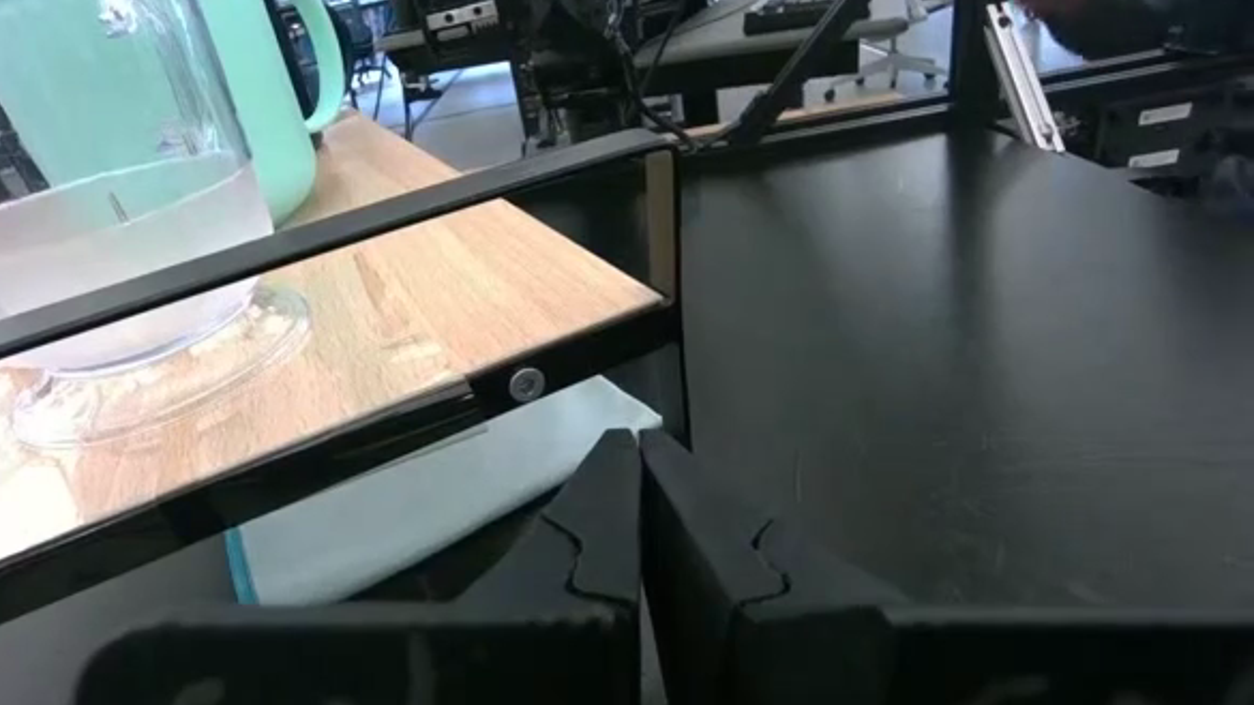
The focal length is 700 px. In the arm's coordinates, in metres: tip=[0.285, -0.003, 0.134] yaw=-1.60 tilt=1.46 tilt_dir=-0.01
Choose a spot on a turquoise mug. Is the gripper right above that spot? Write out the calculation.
Turquoise mug: at (37, 7)
Going straight down, the gripper lands: below the picture
Error right in the picture: about -0.110 m
Error up in the picture: about 0.072 m
Picture right, in the arm's axes = (cos(yaw), sin(yaw)) = (cos(-1.60), sin(-1.60)) = (-0.029, -1.000)
Picture up, in the arm's axes = (-sin(yaw), cos(yaw)) = (1.000, -0.029)
Move = error right * picture right + error up * picture up = -0.110 * (-0.029, -1.000) + 0.072 * (1.000, -0.029) = (0.075, 0.108) m
Goal = tip + move = (0.285, -0.003) + (0.075, 0.108) = (0.360, 0.105) m
Distance to move = sqrt(0.075^2 + 0.108^2) = 0.131 m
Lined up (within 0.02 m)? 0.131 >= 0.02, so no
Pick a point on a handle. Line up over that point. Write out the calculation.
Handle: at (318, 20)
Going straight down, the gripper lands: below the picture
Error right in the picture: about -0.102 m
Error up in the picture: about 0.219 m
Picture right, in the arm's axes = (cos(yaw), sin(yaw)) = (cos(-1.60), sin(-1.60)) = (-0.029, -1.000)
Picture up, in the arm's axes = (-sin(yaw), cos(yaw)) = (1.000, -0.029)
Move = error right * picture right + error up * picture up = -0.102 * (-0.029, -1.000) + 0.219 * (1.000, -0.029) = (0.222, 0.096) m
Goal = tip + move = (0.285, -0.003) + (0.222, 0.096) = (0.507, 0.093) m
Distance to move = sqrt(0.222^2 + 0.096^2) = 0.242 m
Lined up before moving (within 0.02 m)? 0.242 >= 0.02, so no
